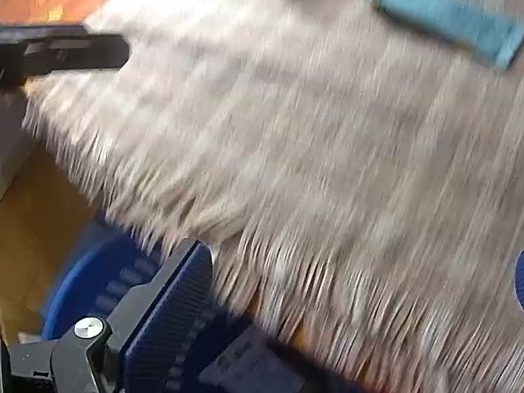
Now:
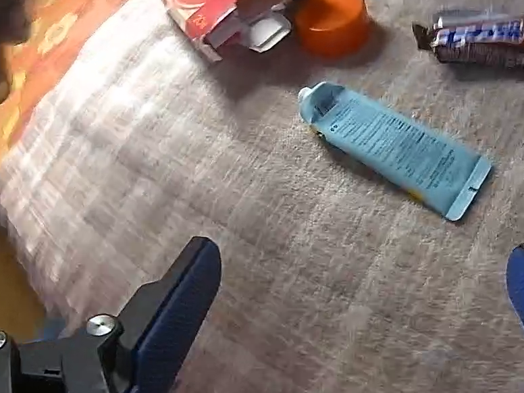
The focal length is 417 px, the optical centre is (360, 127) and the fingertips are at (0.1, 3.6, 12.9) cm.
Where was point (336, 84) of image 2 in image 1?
out of view
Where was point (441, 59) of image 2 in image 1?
out of view
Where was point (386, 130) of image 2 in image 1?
[438, 2]
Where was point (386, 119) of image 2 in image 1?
out of view
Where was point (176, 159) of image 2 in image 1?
[240, 38]
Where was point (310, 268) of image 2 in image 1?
[377, 109]
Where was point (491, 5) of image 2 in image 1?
out of view
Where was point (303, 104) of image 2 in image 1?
out of view
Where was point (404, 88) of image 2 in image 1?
out of view
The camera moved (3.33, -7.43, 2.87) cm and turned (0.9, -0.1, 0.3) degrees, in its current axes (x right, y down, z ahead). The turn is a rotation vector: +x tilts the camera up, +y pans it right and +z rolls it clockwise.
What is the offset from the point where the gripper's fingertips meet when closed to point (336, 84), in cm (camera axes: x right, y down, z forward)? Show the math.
Match in image 1: out of view, so can't triangulate
Estimated depth: about 23.2 cm
Right of the camera = (x - centre x) * depth / focal length = (336 - 360) * 23.2 / 417 = -1.3 cm
Down from the camera = (y - centre y) * depth / focal length = (84 - 127) * 23.2 / 417 = -2.4 cm
From the fingertips = (right, down, depth) - fingertips = (-1.3, -2.4, 23.2) - (0.1, 3.6, 12.9) = (-1.4, -6.0, 10.3) cm
Is that point where the fingertips would close? no
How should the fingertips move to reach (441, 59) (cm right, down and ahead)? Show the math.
Match in image 1: out of view, so can't triangulate
Estimated depth: about 23.9 cm
Right of the camera = (x - centre x) * depth / focal length = (441 - 360) * 23.9 / 417 = 4.6 cm
Down from the camera = (y - centre y) * depth / focal length = (59 - 127) * 23.9 / 417 = -3.9 cm
From the fingertips = (right, down, depth) - fingertips = (4.6, -3.9, 23.9) - (0.1, 3.6, 12.9) = (4.5, -7.5, 11.0) cm
Is that point where the fingertips would close? no
